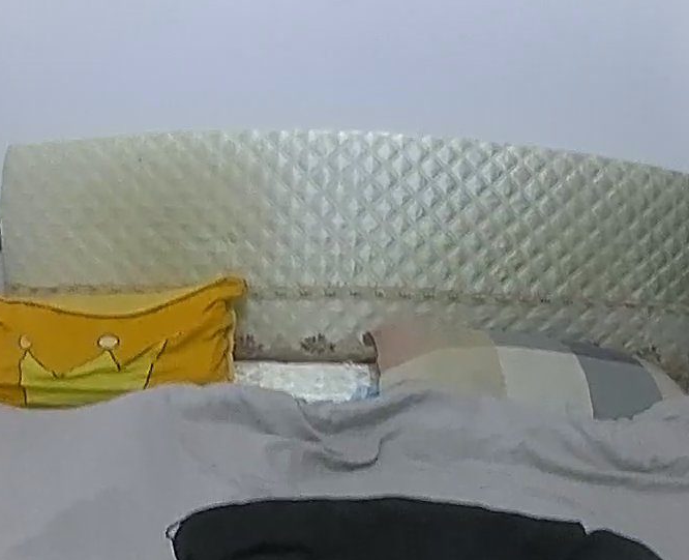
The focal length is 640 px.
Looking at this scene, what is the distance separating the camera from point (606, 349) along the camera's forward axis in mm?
1331

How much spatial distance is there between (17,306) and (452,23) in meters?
1.17

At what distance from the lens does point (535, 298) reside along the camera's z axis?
1414mm

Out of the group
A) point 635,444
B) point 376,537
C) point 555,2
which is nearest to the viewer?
point 376,537

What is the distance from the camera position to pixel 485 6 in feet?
4.57

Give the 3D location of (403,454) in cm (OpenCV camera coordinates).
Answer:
(9.0, 26.3, 93.1)

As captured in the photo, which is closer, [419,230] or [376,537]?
[376,537]

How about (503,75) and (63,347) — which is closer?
(63,347)

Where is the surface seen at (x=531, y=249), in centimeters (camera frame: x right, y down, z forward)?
(41.6, -7.9, 139.7)

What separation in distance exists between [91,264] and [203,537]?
102.4 centimetres

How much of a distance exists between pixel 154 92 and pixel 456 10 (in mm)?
717

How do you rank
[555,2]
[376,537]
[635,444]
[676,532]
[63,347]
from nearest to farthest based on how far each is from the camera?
[376,537] < [676,532] < [635,444] < [63,347] < [555,2]

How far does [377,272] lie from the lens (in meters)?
1.42

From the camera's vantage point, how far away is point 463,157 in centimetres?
137.7

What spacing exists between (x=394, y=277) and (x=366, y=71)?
48.5 centimetres

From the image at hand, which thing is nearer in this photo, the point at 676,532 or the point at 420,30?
the point at 676,532

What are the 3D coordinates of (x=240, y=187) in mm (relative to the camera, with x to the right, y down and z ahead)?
(-226, -208, 1382)

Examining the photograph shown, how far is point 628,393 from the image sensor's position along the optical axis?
112.3 cm

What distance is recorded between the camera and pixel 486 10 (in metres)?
1.39

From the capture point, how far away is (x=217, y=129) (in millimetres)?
1432

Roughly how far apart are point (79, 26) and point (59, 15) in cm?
6.9

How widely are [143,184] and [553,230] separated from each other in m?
0.92

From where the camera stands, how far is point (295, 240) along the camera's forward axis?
4.604 feet
